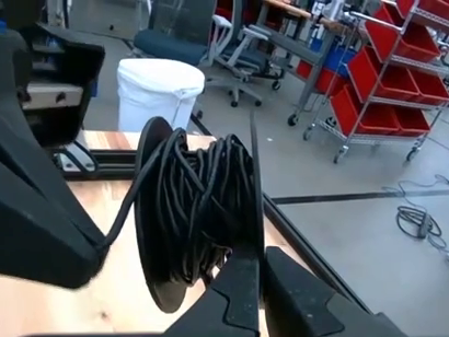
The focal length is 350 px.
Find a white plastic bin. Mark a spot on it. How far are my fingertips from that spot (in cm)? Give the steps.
Where the fingertips would meet: at (261, 258), depth ≈ 10.9 cm
White plastic bin: at (161, 82), depth ≈ 162.6 cm
Ahead = object depth − fingertip depth = 162.6 − 10.9 = 151.7 cm
Right of the fingertips ≈ -31.4 cm
Down from the fingertips ≈ -55.4 cm
Distance = √(ahead² + right² + down²) = √(151.7² + (-31.4)² + (-55.4)²) = 164.5 cm
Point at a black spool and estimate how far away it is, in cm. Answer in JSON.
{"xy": [168, 288], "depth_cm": 12.7}
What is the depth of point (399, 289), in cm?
190.0
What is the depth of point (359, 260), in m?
2.01
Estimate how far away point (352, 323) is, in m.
0.06
